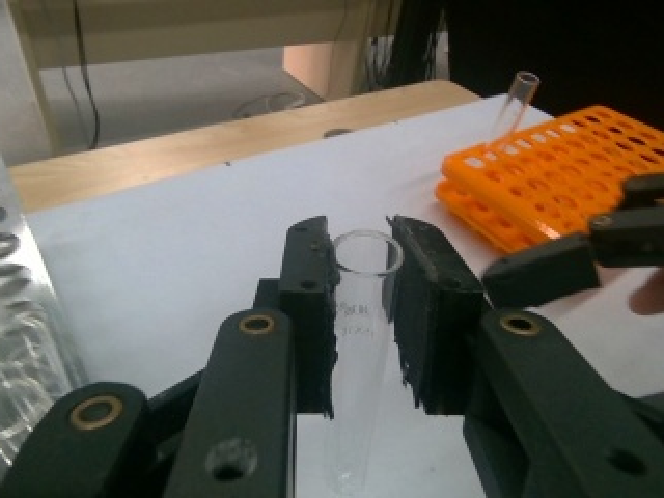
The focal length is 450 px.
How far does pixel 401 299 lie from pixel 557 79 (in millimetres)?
1229

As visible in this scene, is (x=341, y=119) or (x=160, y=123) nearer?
(x=341, y=119)

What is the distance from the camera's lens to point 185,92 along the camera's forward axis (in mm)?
1985

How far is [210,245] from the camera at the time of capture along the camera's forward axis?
31.3cm

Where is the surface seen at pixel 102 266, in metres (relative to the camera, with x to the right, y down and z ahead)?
(-0.148, 0.011, 0.285)

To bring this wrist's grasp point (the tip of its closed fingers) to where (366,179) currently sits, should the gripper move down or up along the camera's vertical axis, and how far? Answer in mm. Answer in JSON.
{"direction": "up", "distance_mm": 63}

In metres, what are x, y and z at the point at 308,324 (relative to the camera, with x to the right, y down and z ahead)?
(-0.004, 0.014, 0.082)

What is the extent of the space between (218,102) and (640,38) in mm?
1525

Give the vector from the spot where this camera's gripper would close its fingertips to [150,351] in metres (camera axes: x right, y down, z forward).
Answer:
(-0.106, 0.055, 0.133)

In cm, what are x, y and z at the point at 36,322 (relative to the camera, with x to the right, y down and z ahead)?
(-11.3, 2.8, 16.6)

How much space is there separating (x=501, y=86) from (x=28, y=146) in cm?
157.5

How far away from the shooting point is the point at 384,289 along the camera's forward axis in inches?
3.79

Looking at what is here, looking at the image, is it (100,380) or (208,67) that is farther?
(208,67)

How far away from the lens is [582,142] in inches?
15.76

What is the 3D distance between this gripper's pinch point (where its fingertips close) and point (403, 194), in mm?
288

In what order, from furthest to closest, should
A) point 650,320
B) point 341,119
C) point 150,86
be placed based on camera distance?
point 150,86 → point 341,119 → point 650,320

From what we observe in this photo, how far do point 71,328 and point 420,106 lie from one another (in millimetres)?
474

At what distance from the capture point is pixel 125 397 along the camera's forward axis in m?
0.06

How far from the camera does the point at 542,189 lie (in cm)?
33.8

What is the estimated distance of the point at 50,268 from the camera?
27.7 centimetres

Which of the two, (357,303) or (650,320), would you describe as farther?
(650,320)

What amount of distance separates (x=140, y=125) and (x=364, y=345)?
1.86 m

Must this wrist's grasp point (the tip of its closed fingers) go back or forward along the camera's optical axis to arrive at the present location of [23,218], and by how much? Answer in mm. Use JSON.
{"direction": "forward", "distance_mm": 94}

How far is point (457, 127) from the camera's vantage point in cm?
49.9

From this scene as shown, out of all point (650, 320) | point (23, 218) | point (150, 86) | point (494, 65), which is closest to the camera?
point (23, 218)

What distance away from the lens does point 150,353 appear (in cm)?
24.4

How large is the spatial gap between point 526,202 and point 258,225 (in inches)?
7.51
